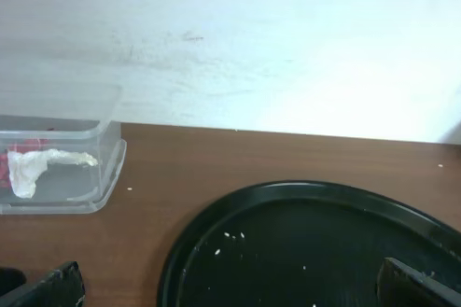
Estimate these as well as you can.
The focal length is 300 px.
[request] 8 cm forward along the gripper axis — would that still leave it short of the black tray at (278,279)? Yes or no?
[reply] Yes
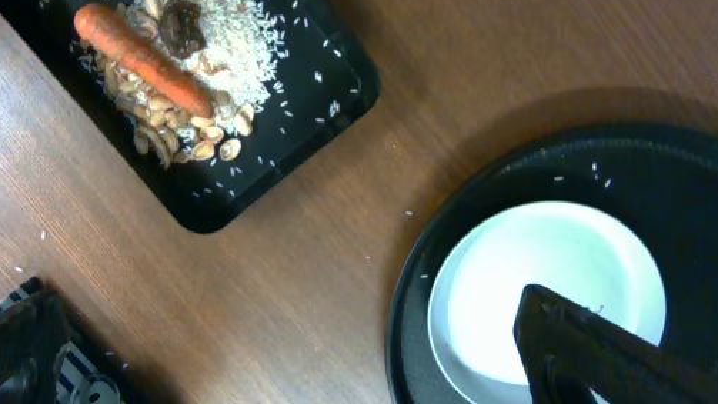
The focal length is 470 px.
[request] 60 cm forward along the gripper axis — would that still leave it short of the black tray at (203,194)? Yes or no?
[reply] No
